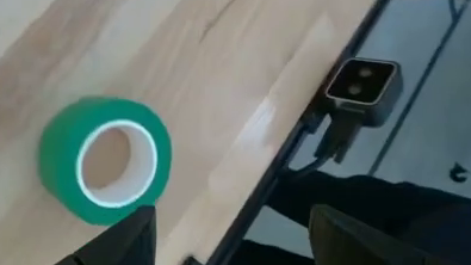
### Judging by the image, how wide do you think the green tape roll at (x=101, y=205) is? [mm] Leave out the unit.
64

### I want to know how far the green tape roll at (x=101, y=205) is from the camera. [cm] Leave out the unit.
17.9

